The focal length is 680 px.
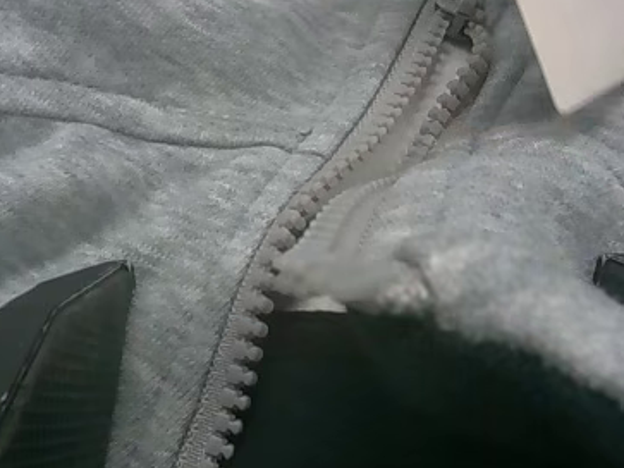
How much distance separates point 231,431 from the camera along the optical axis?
0.09 meters

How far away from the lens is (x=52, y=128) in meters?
0.11

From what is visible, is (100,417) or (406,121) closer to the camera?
(100,417)

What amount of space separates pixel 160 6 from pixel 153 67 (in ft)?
0.05

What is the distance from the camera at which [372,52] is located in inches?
5.26

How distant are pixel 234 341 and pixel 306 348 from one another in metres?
0.01

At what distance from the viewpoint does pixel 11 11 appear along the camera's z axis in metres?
0.11

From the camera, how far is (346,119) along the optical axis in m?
0.12

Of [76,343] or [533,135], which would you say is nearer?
[76,343]

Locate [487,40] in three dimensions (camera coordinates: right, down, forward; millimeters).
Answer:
(34, -38, 134)

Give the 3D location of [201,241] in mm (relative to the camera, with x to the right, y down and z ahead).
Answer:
(-17, 1, 105)

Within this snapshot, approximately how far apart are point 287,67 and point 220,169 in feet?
0.09

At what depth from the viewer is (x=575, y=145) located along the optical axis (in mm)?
115

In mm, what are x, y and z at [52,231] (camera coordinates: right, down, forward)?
(-39, 0, 101)

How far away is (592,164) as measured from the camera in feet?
0.34

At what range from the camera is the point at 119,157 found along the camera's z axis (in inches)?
4.27

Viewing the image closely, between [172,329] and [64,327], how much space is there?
21 millimetres

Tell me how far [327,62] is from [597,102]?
0.05 metres

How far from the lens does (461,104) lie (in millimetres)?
129
